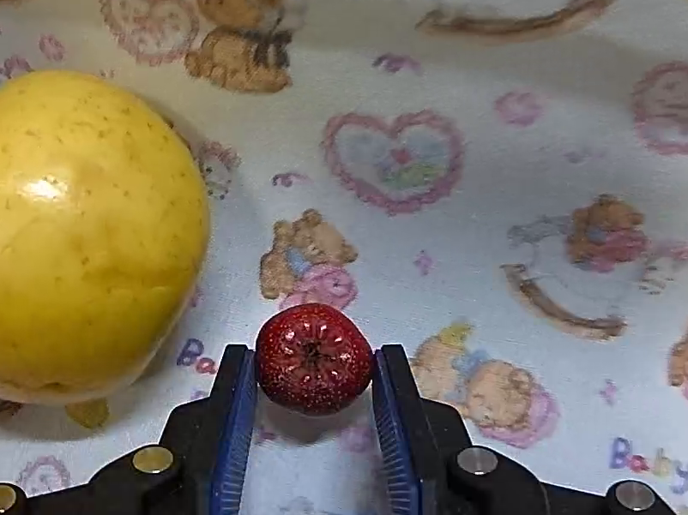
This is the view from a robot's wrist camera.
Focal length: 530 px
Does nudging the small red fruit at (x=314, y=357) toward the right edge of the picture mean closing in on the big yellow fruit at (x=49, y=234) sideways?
no
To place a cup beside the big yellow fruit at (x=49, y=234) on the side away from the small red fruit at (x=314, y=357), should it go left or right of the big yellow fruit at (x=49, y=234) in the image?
left
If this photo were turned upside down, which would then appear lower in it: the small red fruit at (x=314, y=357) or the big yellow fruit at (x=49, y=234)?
the big yellow fruit
